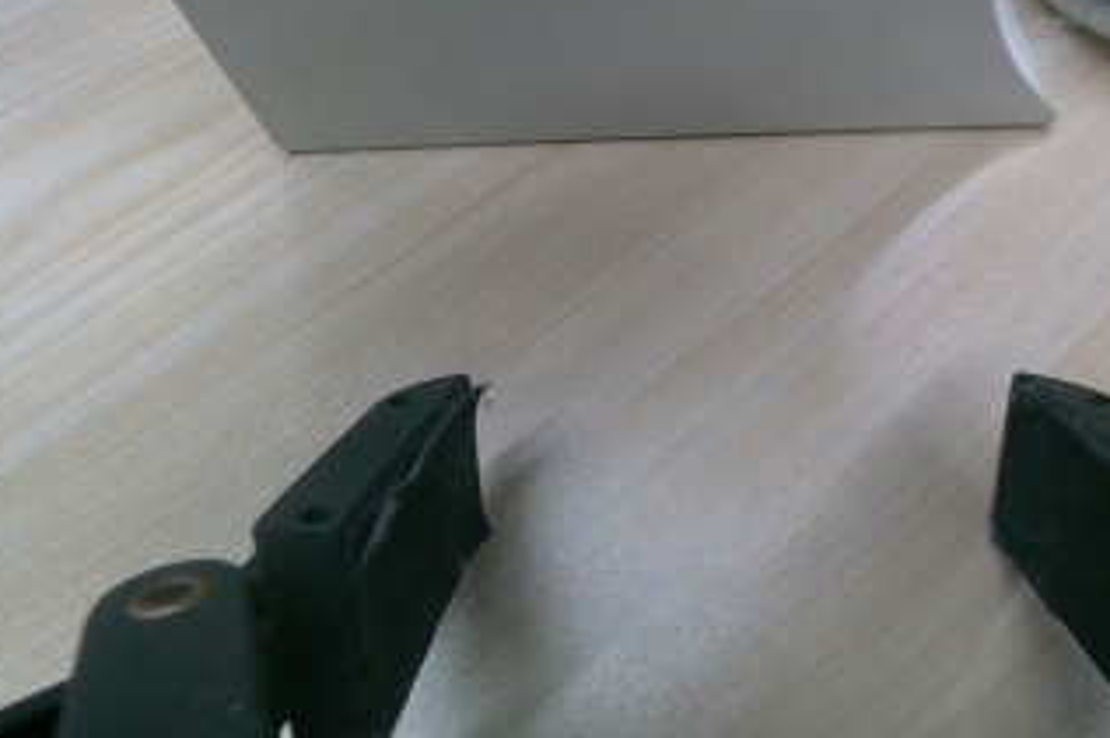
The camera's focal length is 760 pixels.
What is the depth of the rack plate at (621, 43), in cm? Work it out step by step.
Actual size ~ 12.8 cm
Edges: (211, 54), (1024, 54)
Size in the image = 1024 - 211 = 813 px
Depth = focal length * actual size / size in the image = 760 * 12.8 / 813 = 12.0 cm
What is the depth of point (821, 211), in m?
0.131
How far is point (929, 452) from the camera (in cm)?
11.2
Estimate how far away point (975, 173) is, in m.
0.134
